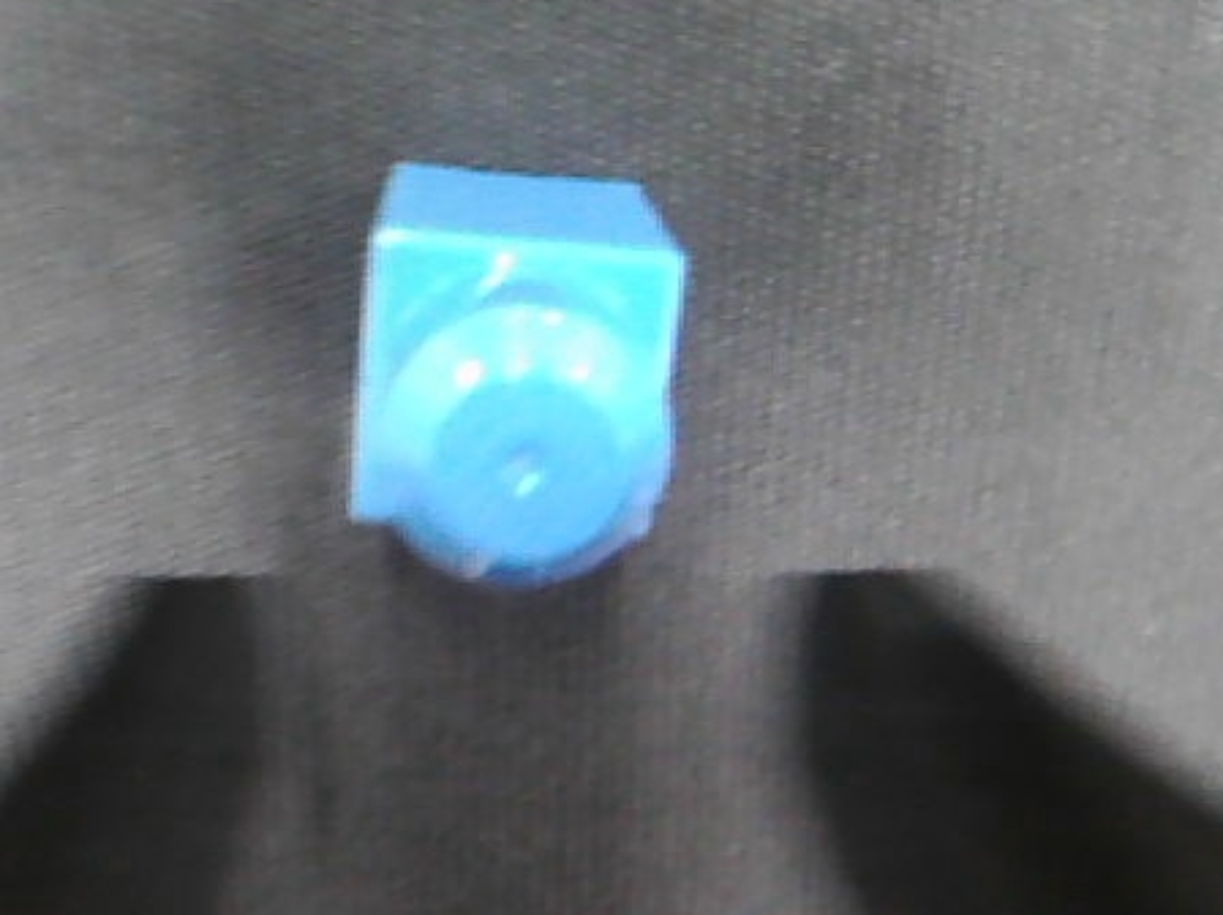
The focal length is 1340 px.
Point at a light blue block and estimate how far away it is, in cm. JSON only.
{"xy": [513, 426], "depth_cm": 12.3}
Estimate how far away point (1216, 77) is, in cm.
17.1
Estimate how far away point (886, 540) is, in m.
0.186
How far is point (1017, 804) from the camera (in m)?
0.080
